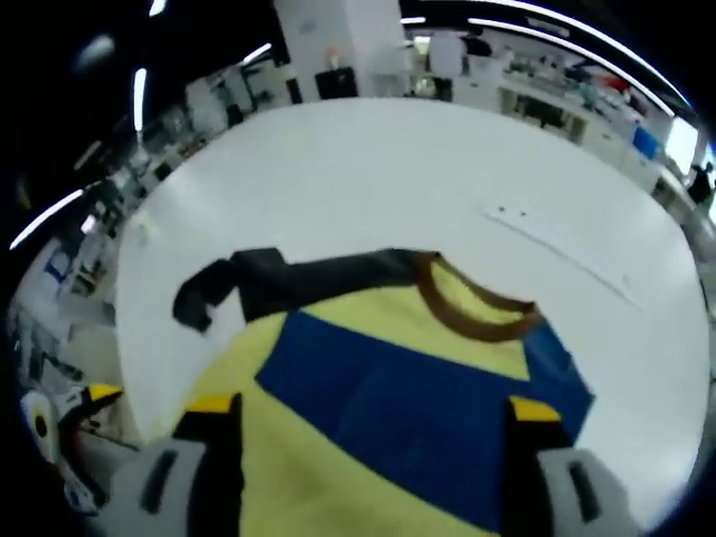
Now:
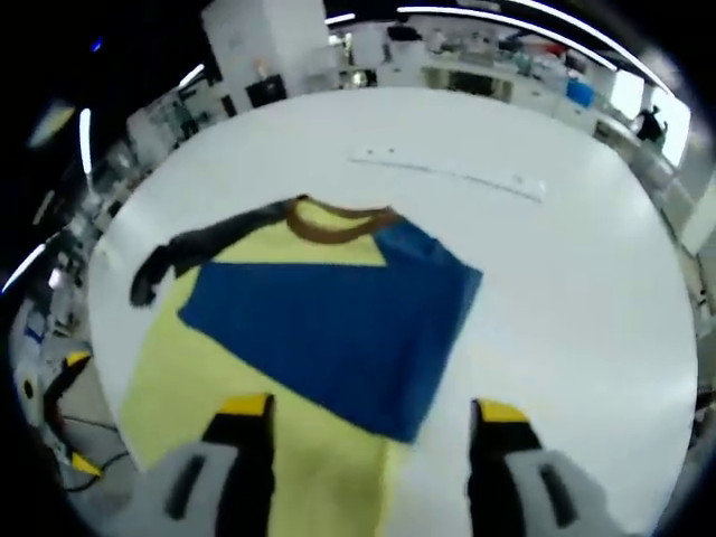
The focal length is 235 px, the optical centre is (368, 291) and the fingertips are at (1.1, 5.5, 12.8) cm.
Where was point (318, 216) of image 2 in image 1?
[462, 295]
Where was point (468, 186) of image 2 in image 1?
[581, 277]
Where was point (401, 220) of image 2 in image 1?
[544, 324]
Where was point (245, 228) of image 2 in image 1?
[357, 281]
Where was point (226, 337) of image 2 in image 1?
[330, 426]
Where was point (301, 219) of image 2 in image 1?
[442, 295]
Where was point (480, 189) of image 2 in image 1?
[591, 283]
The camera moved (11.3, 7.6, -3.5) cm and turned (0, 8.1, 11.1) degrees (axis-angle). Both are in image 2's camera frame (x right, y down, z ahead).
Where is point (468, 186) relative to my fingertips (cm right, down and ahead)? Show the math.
In image 1: (581, 277)
Lens distortion: too large to triangulate
Depth by eye ≈ 26.9 cm
Right of the camera ≈ 13.2 cm
Down from the camera ≈ -13.9 cm
From the fingertips = (right, down, depth) − fingertips = (13.2, -13.9, 26.9) − (1.1, 5.5, 12.8) = (12.1, -19.4, 14.1) cm
Between the fingers? no
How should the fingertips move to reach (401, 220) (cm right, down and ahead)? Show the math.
In image 1: (544, 324)
Lens distortion: too large to triangulate
Depth by eye ≈ 23.6 cm
Right of the camera ≈ 3.4 cm
Down from the camera ≈ -7.3 cm
From the fingertips = (right, down, depth) − fingertips = (3.4, -7.3, 23.6) − (1.1, 5.5, 12.8) = (2.3, -12.8, 10.8) cm
Between the fingers? no
